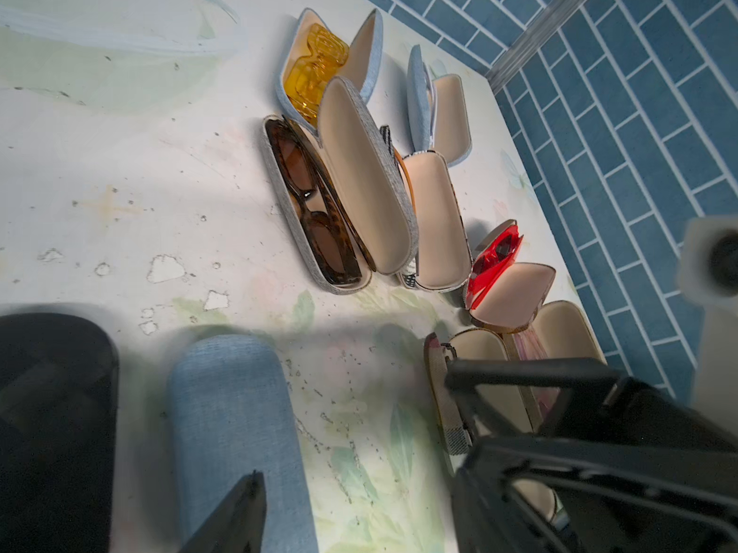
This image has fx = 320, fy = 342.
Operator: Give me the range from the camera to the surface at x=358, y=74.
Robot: ~30.3 cm
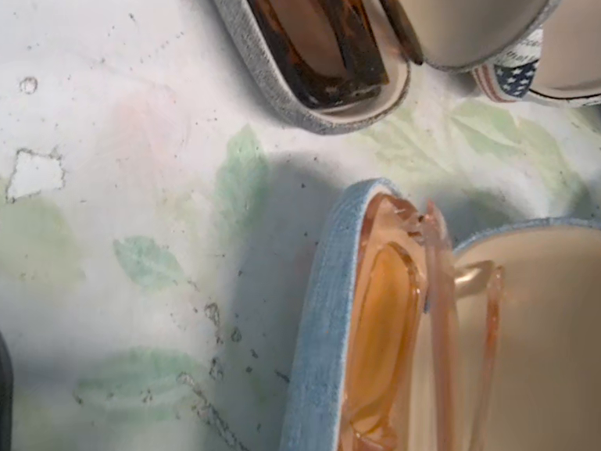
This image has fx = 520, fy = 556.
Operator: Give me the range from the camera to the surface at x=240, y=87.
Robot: ~17.4 cm
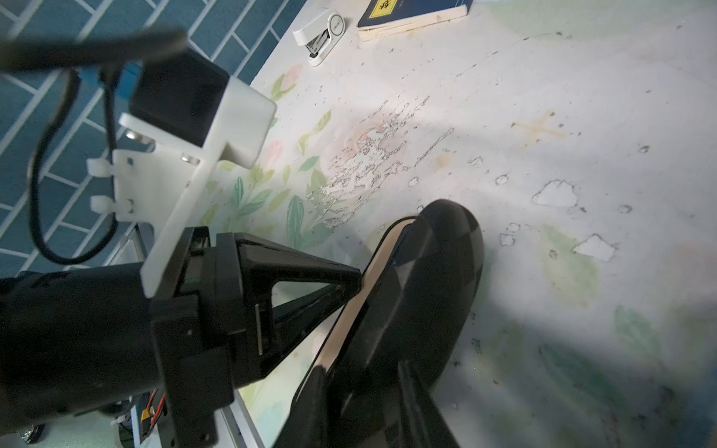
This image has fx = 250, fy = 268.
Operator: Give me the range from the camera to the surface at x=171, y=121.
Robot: ~9.3 cm
